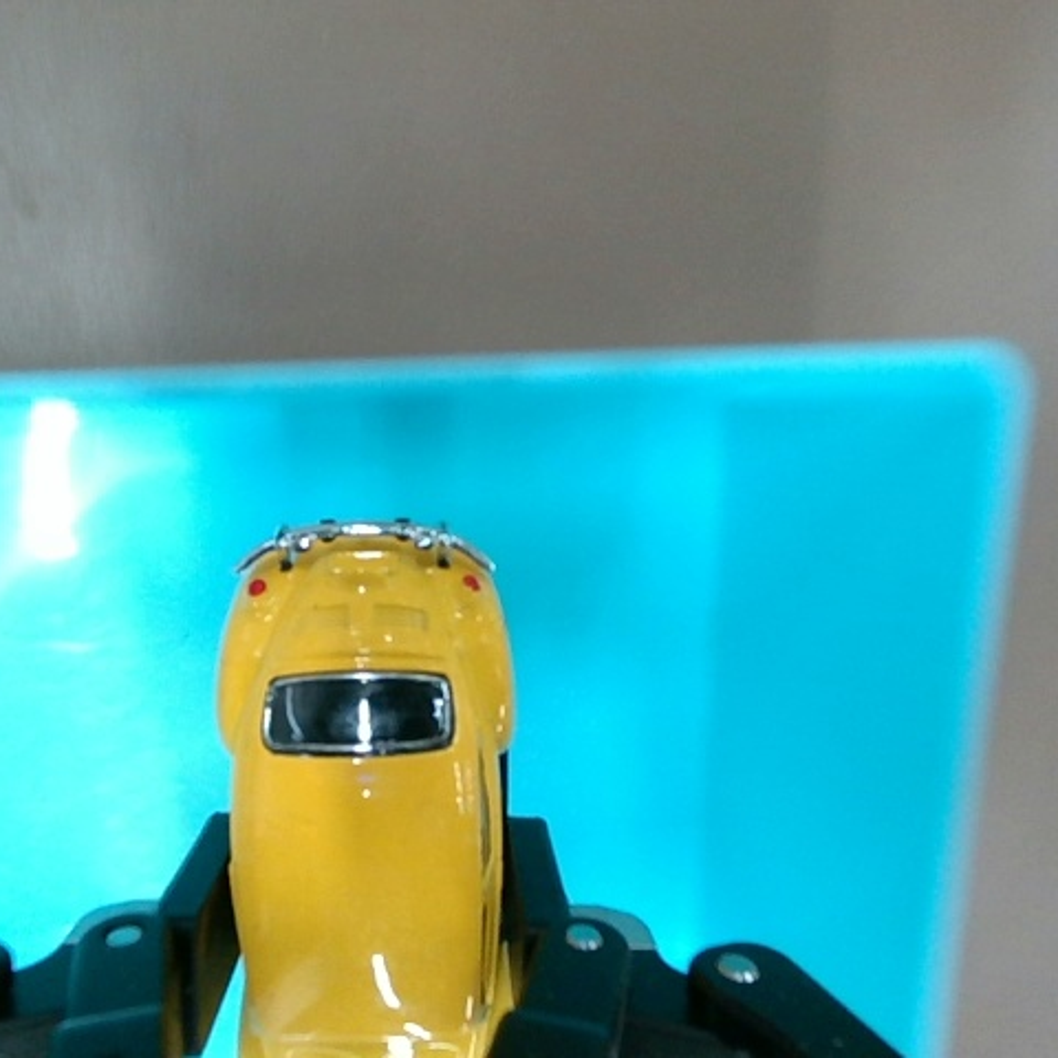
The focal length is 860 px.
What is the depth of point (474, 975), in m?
0.12
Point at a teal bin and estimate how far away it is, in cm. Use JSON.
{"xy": [748, 549], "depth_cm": 23.0}
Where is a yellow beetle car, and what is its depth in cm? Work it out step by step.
Location: (366, 655)
Opposite edges: (234, 789), (501, 789)
Size in pixels = 501 - 234 = 267 px
Actual size ~ 3.9 cm
Depth = focal length * actual size / size in pixels = 860 * 3.9 / 267 = 12.6 cm
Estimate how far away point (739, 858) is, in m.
0.25
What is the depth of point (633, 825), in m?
0.26
